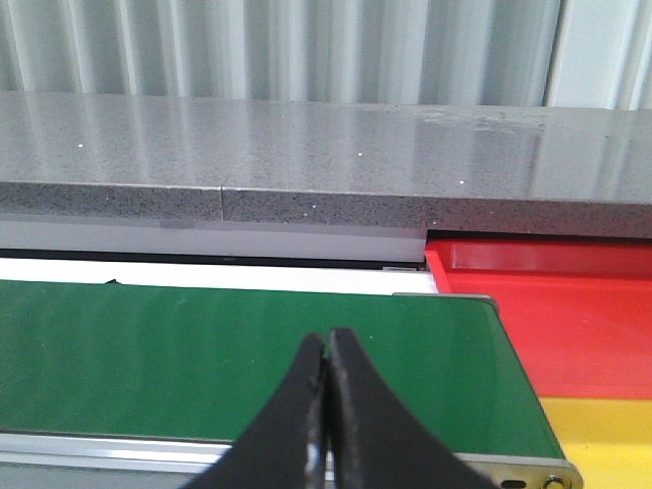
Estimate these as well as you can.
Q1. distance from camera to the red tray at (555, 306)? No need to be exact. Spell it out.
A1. Four hundred ninety-nine millimetres.

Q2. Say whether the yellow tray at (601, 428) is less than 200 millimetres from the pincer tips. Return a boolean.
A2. False

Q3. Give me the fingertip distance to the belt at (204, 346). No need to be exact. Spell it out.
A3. Two hundred twenty-four millimetres.

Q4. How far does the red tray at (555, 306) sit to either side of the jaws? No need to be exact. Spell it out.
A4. Right two hundred twenty-four millimetres.

